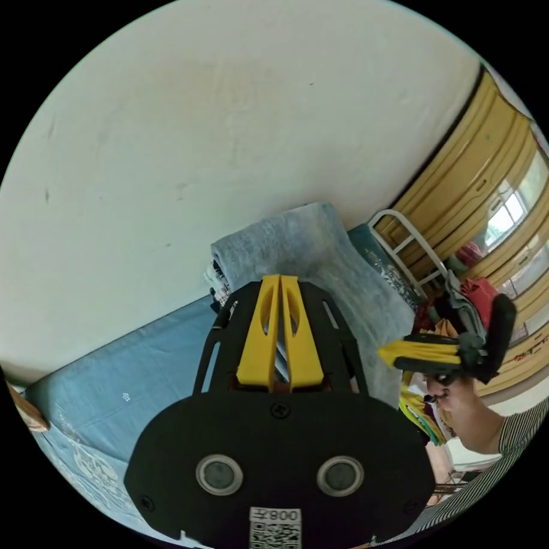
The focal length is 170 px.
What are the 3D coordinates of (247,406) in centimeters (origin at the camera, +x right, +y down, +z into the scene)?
(-0.9, 4.4, 4.6)

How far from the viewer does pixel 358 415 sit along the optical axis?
0.040 m

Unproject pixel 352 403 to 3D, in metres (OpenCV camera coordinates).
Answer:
(0.027, 0.045, 0.044)

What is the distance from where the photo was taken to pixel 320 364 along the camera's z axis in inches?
2.56

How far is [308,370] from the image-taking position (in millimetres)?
63

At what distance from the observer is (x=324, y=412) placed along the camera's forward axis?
0.140 ft

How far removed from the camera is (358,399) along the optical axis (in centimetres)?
4.5

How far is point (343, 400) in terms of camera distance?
0.046 metres

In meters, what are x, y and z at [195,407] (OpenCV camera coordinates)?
(-0.028, 0.046, 0.044)

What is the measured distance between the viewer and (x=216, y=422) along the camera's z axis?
40 mm

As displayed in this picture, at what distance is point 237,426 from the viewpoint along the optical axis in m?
0.039

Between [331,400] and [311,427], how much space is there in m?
0.012

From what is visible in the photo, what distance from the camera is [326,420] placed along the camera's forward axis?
0.132 feet
